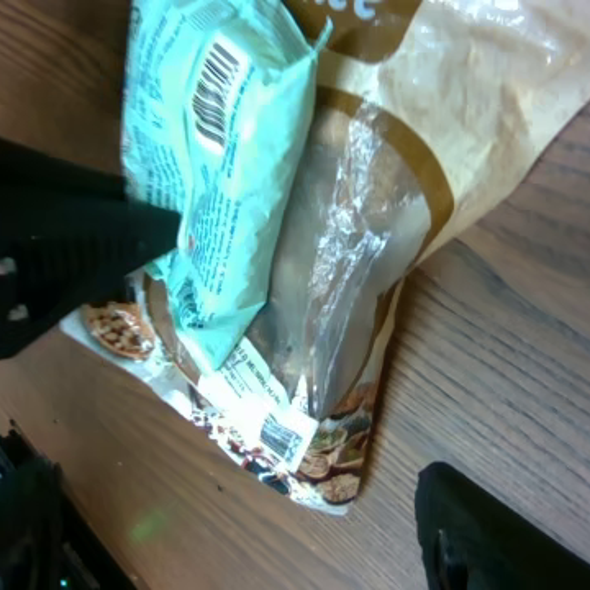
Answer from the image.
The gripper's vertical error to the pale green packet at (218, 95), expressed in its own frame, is 6.0 cm up.
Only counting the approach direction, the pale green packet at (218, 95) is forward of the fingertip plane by 7.5 cm.
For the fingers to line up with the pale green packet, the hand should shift 0.9 cm left.
